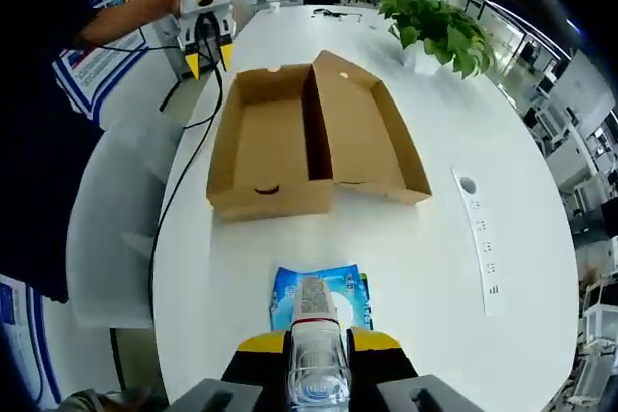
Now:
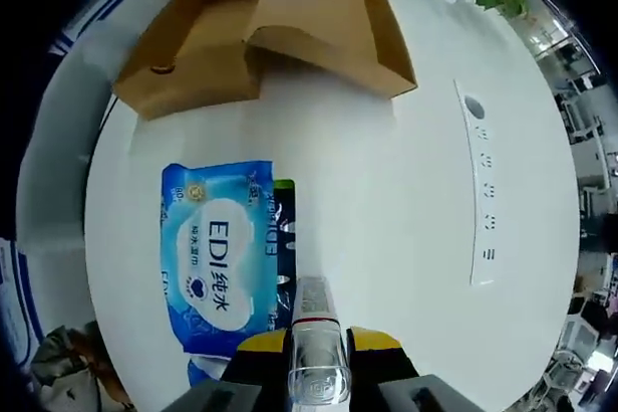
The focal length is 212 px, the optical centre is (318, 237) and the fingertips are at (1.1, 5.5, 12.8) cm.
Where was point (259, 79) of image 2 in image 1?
[331, 199]
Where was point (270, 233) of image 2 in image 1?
[366, 310]
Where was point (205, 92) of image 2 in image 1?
[291, 209]
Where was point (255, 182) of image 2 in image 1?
[351, 280]
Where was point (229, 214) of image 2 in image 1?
[337, 302]
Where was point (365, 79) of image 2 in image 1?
[402, 198]
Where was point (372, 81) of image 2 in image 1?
[403, 197]
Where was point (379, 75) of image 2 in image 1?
[408, 194]
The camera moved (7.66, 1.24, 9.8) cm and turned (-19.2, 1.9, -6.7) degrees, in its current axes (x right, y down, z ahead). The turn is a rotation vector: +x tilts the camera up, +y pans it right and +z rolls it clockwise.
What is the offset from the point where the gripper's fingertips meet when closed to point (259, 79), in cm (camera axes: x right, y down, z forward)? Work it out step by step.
Match in image 1: (331, 199)
Lens distortion: too large to triangulate
Depth ≈ 17.6 cm
Right of the camera ≈ -6.4 cm
Down from the camera ≈ -17.1 cm
Offset = (right, down, depth) - fingertips = (-6.4, -17.1, 17.6) - (1.1, 5.5, 12.8) = (-7.5, -22.6, 4.8) cm
Between the fingers? no
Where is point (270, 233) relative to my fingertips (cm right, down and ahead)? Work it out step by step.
Match in image 1: (366, 310)
Lens distortion: small
With the camera's turn undone = (366, 310) rotated by (19.2, -1.9, 6.7) degrees = (352, 240)
Parallax in x = 352 - 270 = 82 px
Pixels from centre = 352 - 318 = 34 px
Depth = (focal length · move right - pixels from centre · move ahead) / parallax = (212 · 7.66 - 34 · 9.8) / 82 = (1623.92 - 333.2) / 82 = 1290.72 / 82 = 15.7 cm
Right of the camera = (x - centre x) · depth / focal length = (270 - 318) · 15.7 / 212 = -3.6 cm
Down from the camera = (y - centre y) · depth / focal length = (233 - 237) · 15.7 / 212 = -0.3 cm
Offset = (right, down, depth) - fingertips = (-3.6, -0.3, 15.7) - (1.1, 5.5, 12.8) = (-4.7, -5.8, 2.9) cm
Between the fingers? no
